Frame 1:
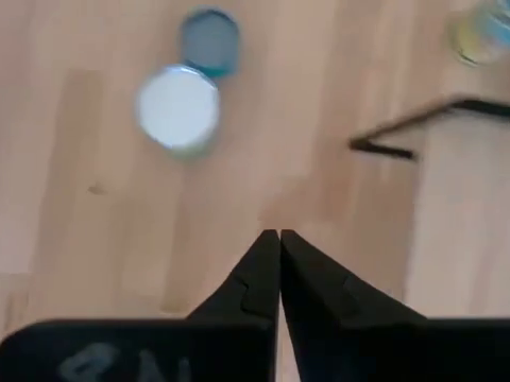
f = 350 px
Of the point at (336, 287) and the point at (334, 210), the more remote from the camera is the point at (334, 210).
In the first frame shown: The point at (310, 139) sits 393mm from the camera.
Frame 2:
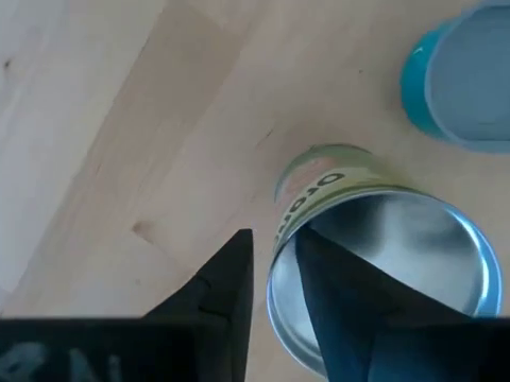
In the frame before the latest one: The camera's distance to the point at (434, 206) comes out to 254mm.
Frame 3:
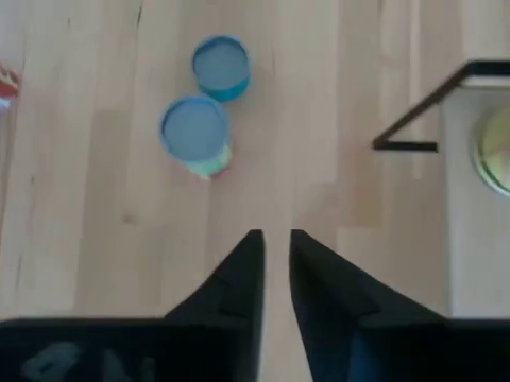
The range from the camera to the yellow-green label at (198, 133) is 305mm.
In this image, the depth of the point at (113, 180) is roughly 386mm.
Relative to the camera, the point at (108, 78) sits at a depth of 402mm.
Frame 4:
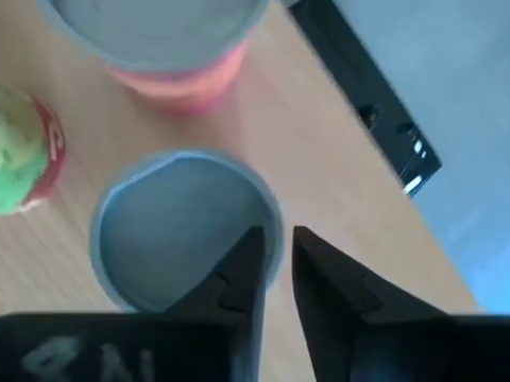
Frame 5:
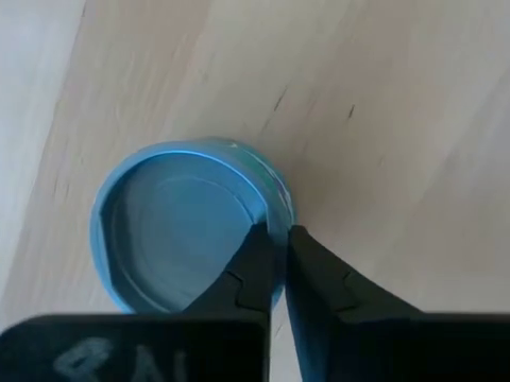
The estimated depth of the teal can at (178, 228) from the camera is 116mm.
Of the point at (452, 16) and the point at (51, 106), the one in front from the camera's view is the point at (452, 16).
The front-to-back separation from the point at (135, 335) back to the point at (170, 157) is 76mm.
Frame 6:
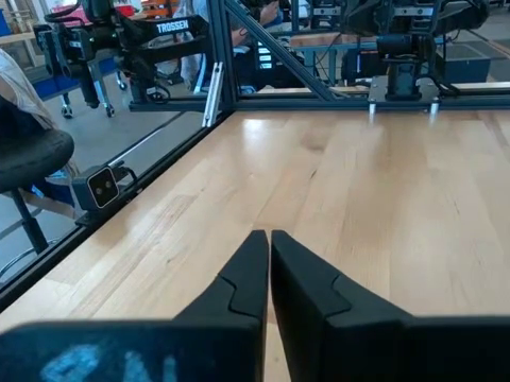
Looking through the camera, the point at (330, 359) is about 64mm away.
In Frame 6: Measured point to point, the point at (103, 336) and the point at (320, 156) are 516mm apart.
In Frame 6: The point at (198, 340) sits 34mm from the camera.
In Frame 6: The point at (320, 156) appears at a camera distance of 532mm.
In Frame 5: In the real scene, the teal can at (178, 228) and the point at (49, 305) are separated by 97mm, point to point.
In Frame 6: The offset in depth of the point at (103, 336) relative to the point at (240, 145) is -578mm.
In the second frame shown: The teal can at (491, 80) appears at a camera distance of 150mm.
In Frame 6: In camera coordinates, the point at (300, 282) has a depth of 79mm.
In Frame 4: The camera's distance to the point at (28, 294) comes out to 160mm.
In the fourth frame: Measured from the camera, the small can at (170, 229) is 118mm away.
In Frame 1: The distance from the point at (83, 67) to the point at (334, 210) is 318mm.
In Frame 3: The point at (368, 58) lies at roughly 403mm from the camera.
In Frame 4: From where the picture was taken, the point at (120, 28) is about 88mm away.
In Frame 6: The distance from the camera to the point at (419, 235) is 348mm.
